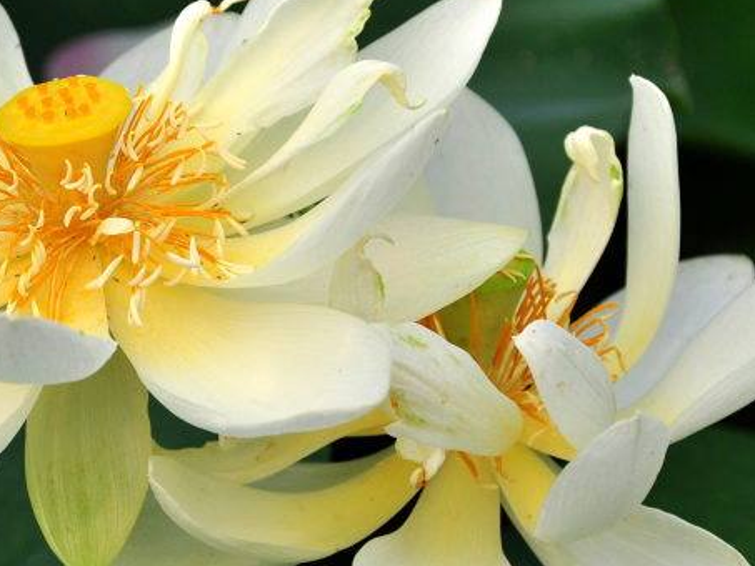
Between the surface at (27, 352) and the white lotus flower seen at (82, 240), the one that comes first in depth is the surface at (27, 352).
Relative to the camera, the yellow seed pod seen at (65, 124) sits at a depth of 16 inches.
In this photo, of the surface at (637, 40) and the surface at (417, 360), the more distant one is the surface at (637, 40).
The actual distance between the white lotus flower seen at (82, 240) and the yellow seed pod seen at (65, 124) is close to 1 inch.
By my estimate, the yellow center of lotus seen at (80, 198) is 16 inches from the camera.
The image puts the surface at (224, 162) at a depth of 16 inches.
The segment joining the yellow center of lotus seen at (80, 198) and the surface at (417, 360) has a length of 3 inches.
